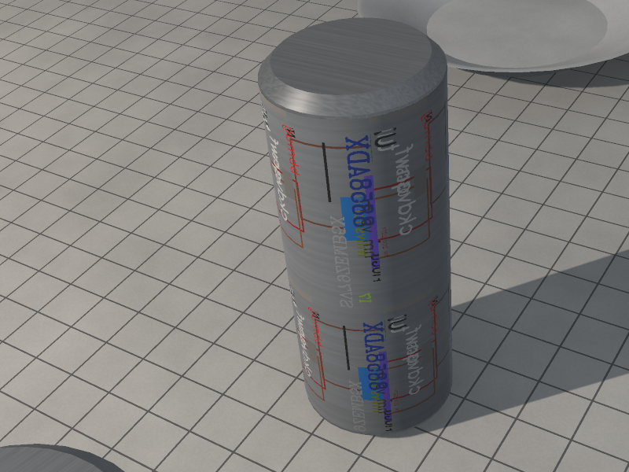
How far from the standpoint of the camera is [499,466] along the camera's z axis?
315 millimetres

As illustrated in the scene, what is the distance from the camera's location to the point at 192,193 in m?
0.457

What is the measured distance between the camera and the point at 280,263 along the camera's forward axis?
409 millimetres

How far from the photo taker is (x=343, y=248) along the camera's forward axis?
27.6 centimetres

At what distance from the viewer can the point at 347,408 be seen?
32.0 cm

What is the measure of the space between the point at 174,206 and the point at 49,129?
4.42 inches

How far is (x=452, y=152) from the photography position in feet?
1.516

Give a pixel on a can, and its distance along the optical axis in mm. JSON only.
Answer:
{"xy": [365, 216], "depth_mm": 268}

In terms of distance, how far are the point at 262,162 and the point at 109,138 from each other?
90 mm

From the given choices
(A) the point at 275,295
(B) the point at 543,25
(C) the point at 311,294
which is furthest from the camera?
(B) the point at 543,25

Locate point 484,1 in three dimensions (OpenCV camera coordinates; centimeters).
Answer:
(10.3, -14.2, 57.8)

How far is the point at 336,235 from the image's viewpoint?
274 mm

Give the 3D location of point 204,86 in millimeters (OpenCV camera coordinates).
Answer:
(-62, -84, 539)

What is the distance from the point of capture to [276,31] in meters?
0.583

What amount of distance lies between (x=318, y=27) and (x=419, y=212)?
0.204ft

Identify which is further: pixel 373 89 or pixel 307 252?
pixel 307 252

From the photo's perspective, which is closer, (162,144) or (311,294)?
(311,294)

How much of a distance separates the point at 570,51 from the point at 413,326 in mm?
277
